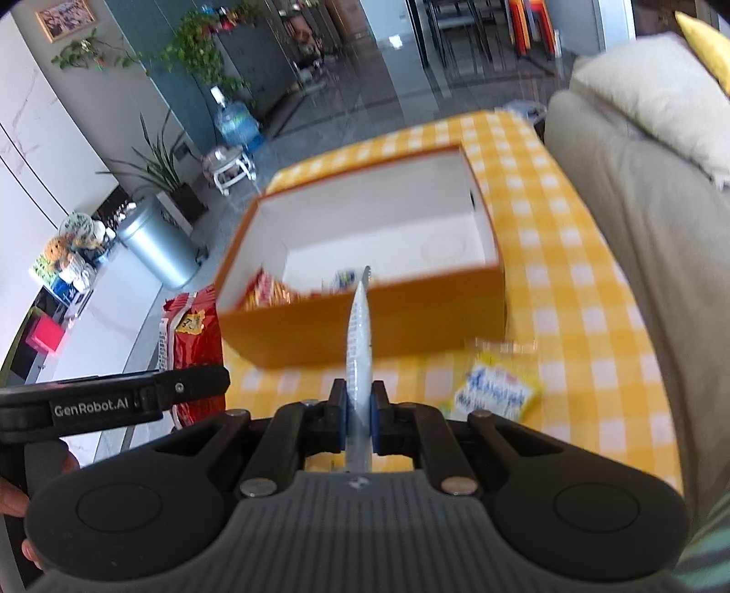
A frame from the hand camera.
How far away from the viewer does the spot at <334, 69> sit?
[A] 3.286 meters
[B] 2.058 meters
A
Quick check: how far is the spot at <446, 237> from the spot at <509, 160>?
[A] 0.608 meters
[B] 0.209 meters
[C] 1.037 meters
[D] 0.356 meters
B
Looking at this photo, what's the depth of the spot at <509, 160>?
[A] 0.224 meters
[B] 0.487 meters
B
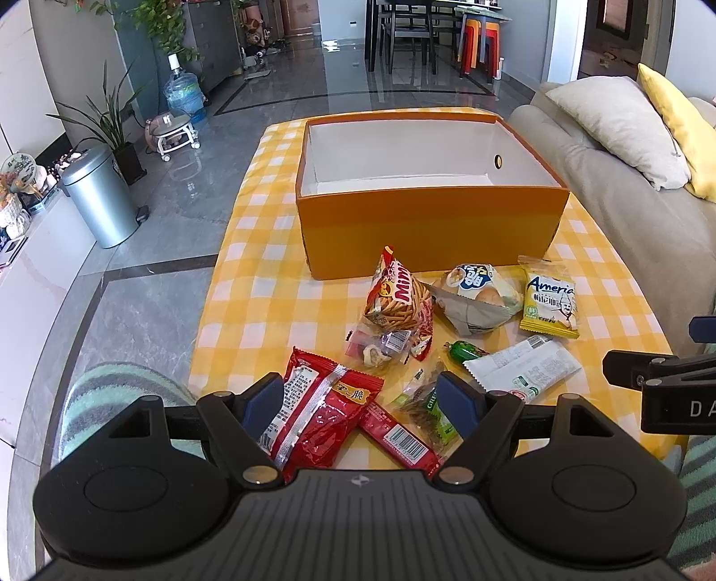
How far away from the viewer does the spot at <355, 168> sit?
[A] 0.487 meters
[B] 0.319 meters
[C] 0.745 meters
A
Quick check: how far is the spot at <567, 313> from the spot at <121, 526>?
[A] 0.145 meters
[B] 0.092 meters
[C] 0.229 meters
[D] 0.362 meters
D
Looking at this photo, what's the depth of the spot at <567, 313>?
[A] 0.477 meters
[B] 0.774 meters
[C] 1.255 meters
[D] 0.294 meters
D
